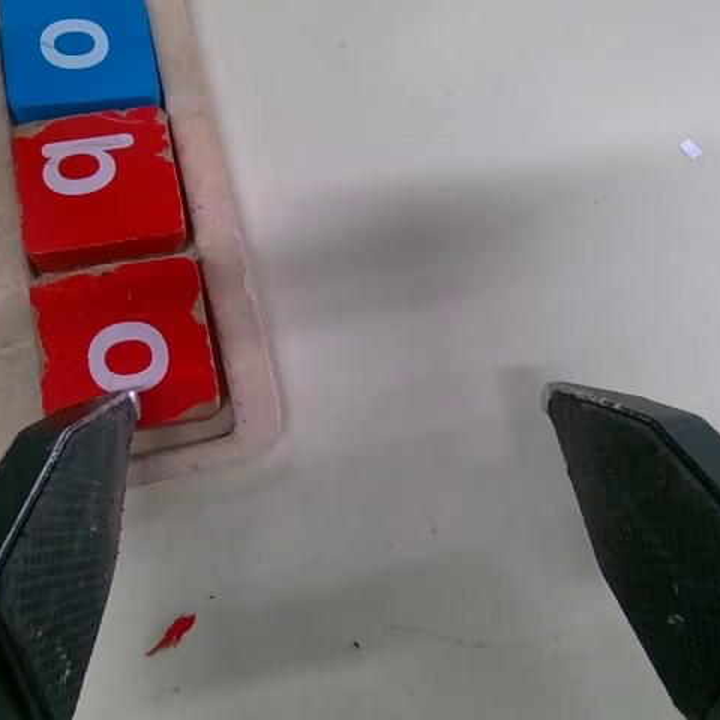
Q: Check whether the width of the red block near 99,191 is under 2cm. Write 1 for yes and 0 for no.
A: 0
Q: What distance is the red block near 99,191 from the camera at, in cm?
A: 11.9
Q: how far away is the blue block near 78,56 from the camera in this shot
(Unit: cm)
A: 12.8
